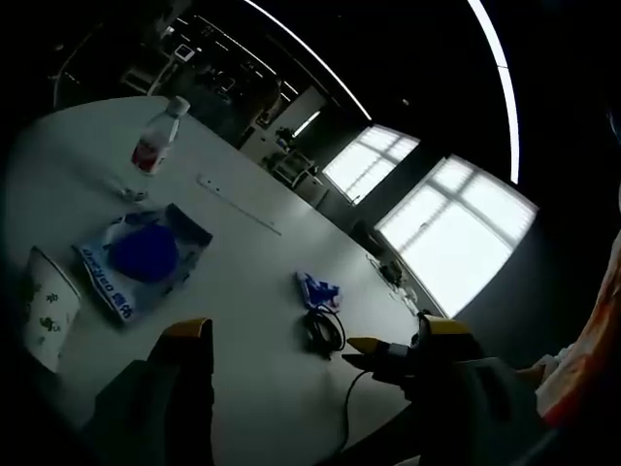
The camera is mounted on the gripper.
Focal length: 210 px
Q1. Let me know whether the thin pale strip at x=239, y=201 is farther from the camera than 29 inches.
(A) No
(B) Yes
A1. (A)

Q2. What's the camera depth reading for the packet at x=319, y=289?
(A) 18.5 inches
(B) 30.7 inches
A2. (A)

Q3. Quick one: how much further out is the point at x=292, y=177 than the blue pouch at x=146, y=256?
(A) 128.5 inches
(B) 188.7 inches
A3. (A)

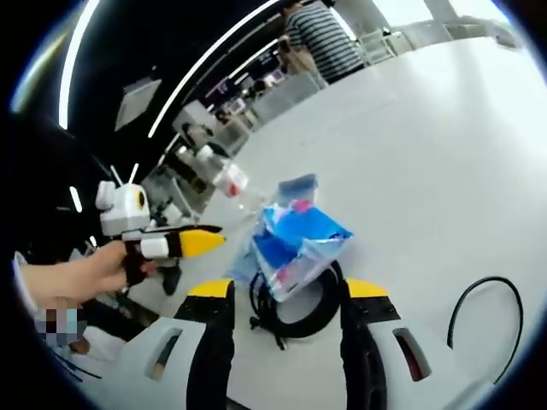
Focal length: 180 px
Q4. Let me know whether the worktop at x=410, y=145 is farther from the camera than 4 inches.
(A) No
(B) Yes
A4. (B)

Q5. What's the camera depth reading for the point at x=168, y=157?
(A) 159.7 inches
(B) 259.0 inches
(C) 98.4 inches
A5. (A)

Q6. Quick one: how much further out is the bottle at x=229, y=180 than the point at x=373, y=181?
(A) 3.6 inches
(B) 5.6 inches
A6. (A)

